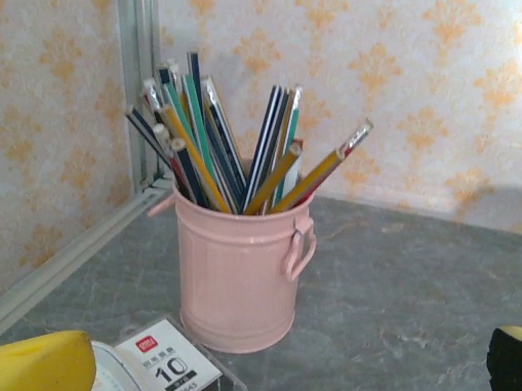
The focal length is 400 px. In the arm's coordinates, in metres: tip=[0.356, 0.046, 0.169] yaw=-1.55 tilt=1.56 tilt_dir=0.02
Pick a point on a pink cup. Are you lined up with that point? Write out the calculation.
Pink cup: pixel (237, 282)
Spot straight below the gripper: below the image
Error right in the image ≈ -0.022 m
Error up in the image ≈ 0.139 m
Image right, in the arm's axes = (cos(yaw), sin(yaw)) = (cos(-1.55), sin(-1.55)) = (0.021, -1.000)
Image up, in the arm's axes = (-sin(yaw), cos(yaw)) = (1.000, 0.021)
Move = error right × image right + error up × image up = -0.022 × (0.021, -1.000) + 0.139 × (1.000, 0.021) = (0.139, 0.025) m
Goal = tip + move = (0.356, 0.046) + (0.139, 0.025) = (0.495, 0.071) m
Distance to move = √(0.139² + 0.025²) = 0.141 m
Lined up (within 0.02 m)? 0.141 ≥ 0.02, so no
